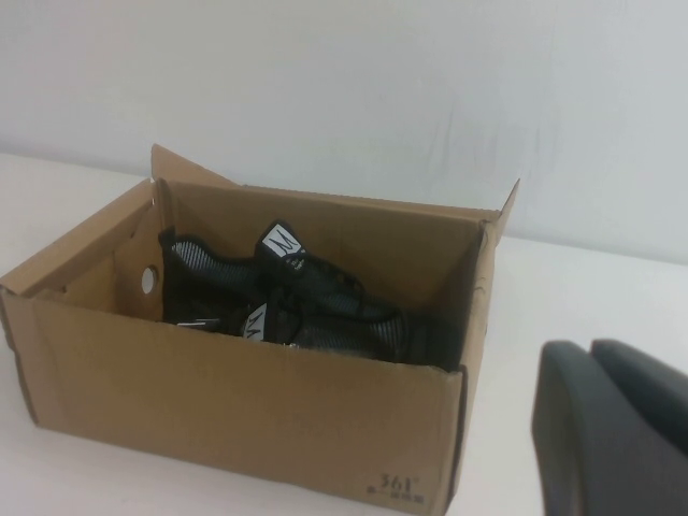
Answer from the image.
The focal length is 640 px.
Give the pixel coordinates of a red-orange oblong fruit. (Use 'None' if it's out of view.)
None
